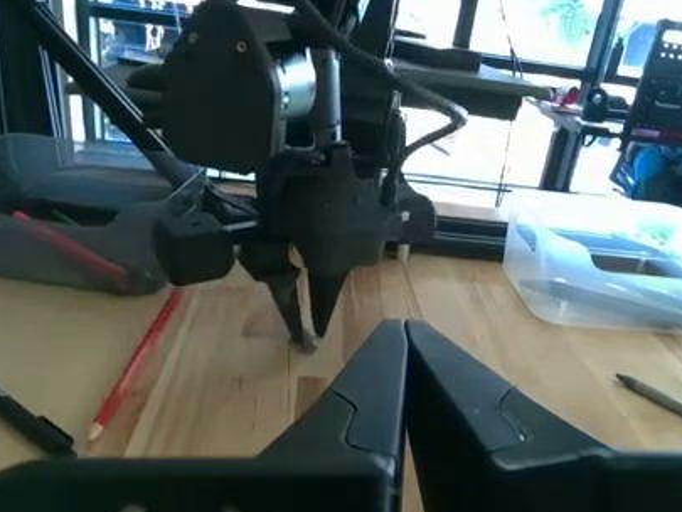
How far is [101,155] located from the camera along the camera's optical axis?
21.18 inches

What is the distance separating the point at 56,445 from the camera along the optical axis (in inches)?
11.15

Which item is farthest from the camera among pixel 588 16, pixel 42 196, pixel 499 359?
pixel 588 16

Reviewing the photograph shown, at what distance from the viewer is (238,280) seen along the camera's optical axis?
18.83 inches

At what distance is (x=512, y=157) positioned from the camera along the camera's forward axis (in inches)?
124.14

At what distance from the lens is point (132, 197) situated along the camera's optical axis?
0.539 meters

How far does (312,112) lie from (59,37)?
34.2 centimetres

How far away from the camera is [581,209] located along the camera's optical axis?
0.600 meters

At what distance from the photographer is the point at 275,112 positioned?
236mm

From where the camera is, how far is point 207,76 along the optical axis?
0.241 meters

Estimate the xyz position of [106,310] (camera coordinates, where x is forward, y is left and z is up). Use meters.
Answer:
(0.410, 0.174, -0.041)

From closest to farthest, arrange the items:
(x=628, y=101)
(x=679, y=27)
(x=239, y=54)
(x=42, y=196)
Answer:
(x=239, y=54) → (x=42, y=196) → (x=679, y=27) → (x=628, y=101)

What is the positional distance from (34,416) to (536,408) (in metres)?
0.304

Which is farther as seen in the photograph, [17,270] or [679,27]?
[679,27]

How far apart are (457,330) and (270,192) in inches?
8.41

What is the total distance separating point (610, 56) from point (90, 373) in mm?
3831

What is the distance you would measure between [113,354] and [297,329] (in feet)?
0.401

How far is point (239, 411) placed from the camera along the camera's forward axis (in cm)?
33.0

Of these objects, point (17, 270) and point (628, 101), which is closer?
point (17, 270)

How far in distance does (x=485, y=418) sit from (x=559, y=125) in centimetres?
273.8

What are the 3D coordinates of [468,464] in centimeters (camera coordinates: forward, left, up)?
(6.4, -1.5, -2.4)

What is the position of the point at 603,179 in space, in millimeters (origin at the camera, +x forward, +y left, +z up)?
(3366, -1650, 481)

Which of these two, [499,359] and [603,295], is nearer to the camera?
[499,359]
